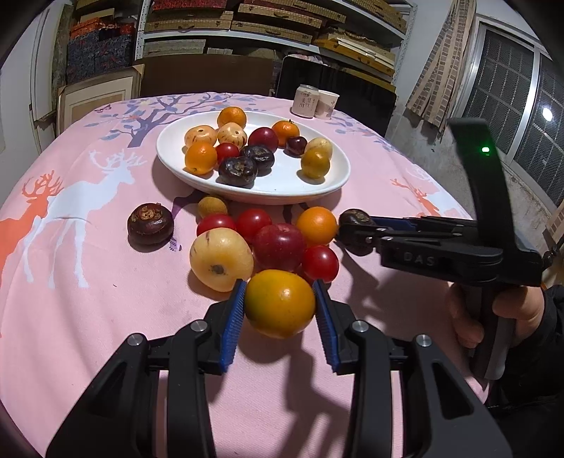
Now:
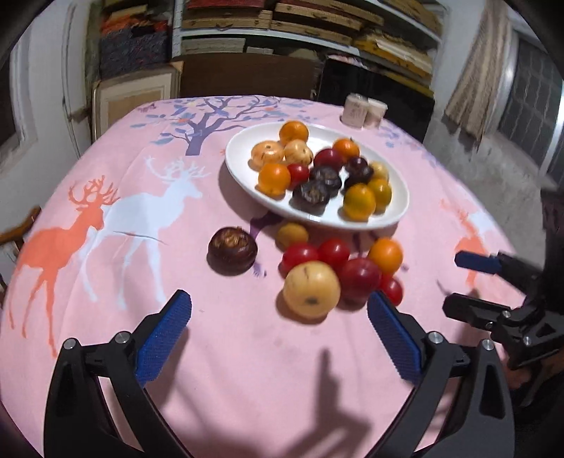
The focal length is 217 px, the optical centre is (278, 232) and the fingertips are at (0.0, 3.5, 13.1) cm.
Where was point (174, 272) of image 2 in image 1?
[95, 249]
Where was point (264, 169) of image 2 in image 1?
[190, 149]
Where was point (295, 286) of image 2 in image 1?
[196, 253]
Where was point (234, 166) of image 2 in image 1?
[163, 150]
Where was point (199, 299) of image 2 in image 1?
[114, 274]
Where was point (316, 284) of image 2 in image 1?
[217, 248]
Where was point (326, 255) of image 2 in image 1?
[242, 224]
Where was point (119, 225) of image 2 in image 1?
[58, 212]
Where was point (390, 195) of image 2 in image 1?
[328, 167]
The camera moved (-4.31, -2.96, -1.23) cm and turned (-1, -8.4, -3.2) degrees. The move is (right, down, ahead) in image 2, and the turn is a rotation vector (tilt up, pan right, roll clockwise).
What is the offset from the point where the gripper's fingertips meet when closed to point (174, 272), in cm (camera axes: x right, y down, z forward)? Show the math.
Same point in image 1: (95, 249)
Lens distortion: large, but it mostly cancels out here
With the camera's turn undone = (95, 249) rotated by (1, 8.4, 3.2) degrees = (143, 235)
Parallax in y = 235 - 272 = -37 px
Pixels from centre = 235 - 232 = 3 px
Depth = (focal length · move down - pixels from centre · move ahead) / parallax = (217 · (-2.96) - 3 · (-1.23)) / (-37) = (-642.32 - (-3.69)) / (-37) = -638.63 / (-37) = 17.3 cm
Right of the camera ≈ -9.2 cm
Down from the camera ≈ 3.5 cm
Offset = (right, down, depth) - fingertips = (-9.2, 3.5, 17.3) - (0.0, 3.5, 13.1) = (-9.2, 0.0, 4.2) cm
Between the fingers? no
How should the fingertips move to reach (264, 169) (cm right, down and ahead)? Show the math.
Same point in image 1: (190, 149)
Lens distortion: too large to triangulate
Depth by eye ≈ 22.9 cm
Right of the camera ≈ -1.5 cm
Down from the camera ≈ -6.8 cm
Offset = (right, down, depth) - fingertips = (-1.5, -6.8, 22.9) - (0.0, 3.5, 13.1) = (-1.5, -10.3, 9.8) cm
Between the fingers? no
